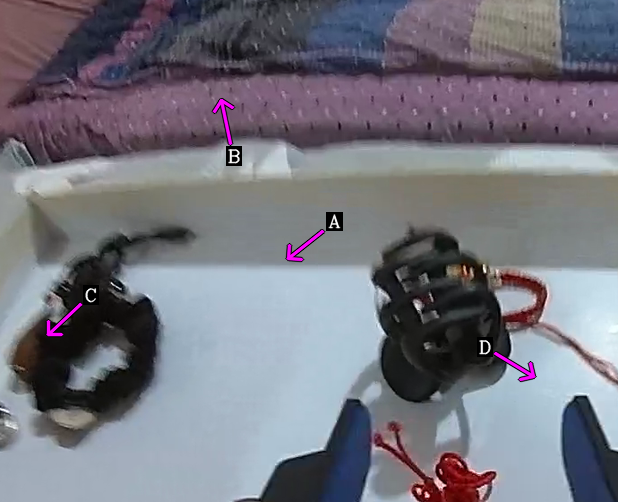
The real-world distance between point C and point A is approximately 120 millimeters.
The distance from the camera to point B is 1058 millimeters.
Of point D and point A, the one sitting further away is point A.
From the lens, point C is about 237 millimeters away.
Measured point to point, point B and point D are 976 millimeters apart.
